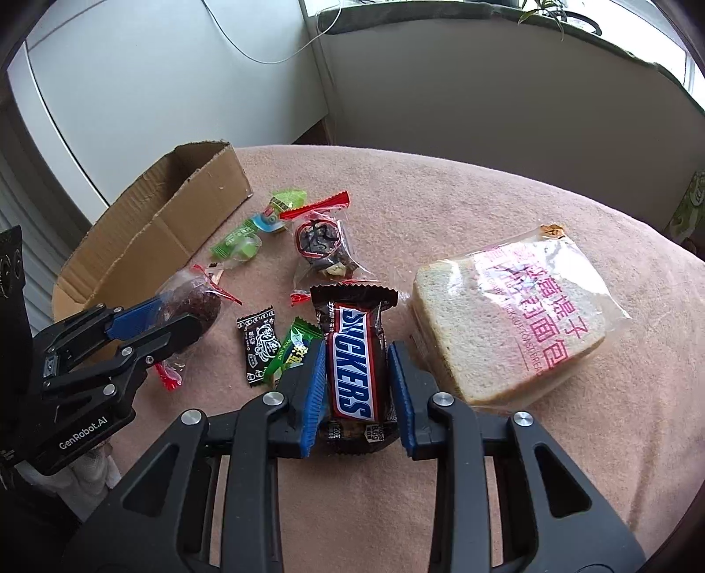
Prompt: Is the bagged bread slice at pixel (507, 318) more in the foreground than the surface at (394, 189)?
Response: yes

Prompt: How far off is the black sachet at pixel (258, 347) from whoever took this picture?
Response: 156 millimeters

Prompt: Quick one: depth of the surface at (468, 128)?
Response: 550 millimeters

Prompt: The surface at (503, 444) is it farther from camera than the surface at (272, 102)?
Response: no

Prompt: Compute the depth of the surface at (270, 169) in camera coordinates.
Response: 293 millimeters

Prompt: Work out how far the surface at (205, 173) is from the camera's viewpoint.
Response: 204 millimeters

